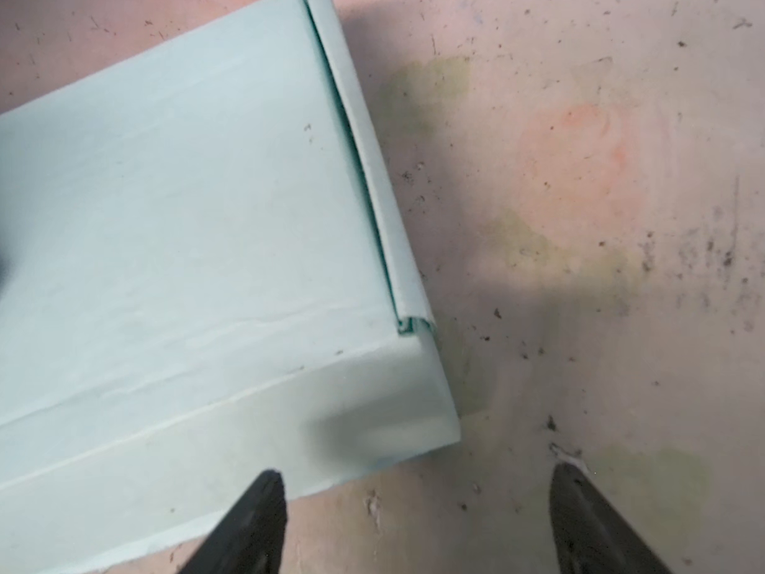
* **offset from gripper axis to the light blue paper box @ (164, 220):** left: 6.6 centimetres and up: 4.3 centimetres
